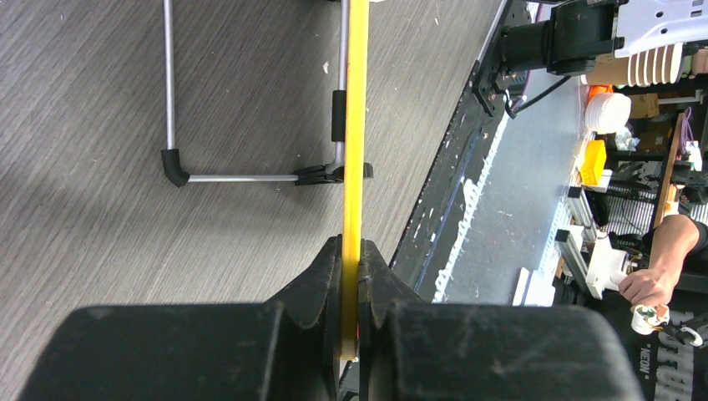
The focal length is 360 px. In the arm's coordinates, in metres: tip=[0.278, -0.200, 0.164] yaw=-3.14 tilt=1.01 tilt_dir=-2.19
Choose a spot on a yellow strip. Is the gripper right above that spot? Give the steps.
Yellow strip: pixel (355, 255)
Where the gripper would land: (207, 209)
Gap right in the picture ≈ -0.020 m, ignoring height (the point only appears right of the landing spot because of the viewpoint)
Gap up in the picture ≈ 0.005 m, ignoring height (the point only appears below the landing spot because of the viewpoint)
Picture right, in the arm's axes = (cos(yaw), sin(yaw)) = (cos(-3.14), sin(-3.14)) = (-1.000, -0.002)
Picture up, in the arm's axes = (-sin(yaw), cos(yaw)) = (0.002, -1.000)
Move = gap right × picture right + gap up × picture up = -0.020 × (-1.000, -0.002) + 0.005 × (0.002, -1.000) = (0.020, -0.005) m
Target = tip + move = (0.278, -0.200) + (0.020, -0.005) = (0.298, -0.205) m
Distance to move = √(0.020² + (-0.005)²) = 0.021 m
Lined up (within 0.02 m)? 0.021 ≥ 0.02, so no
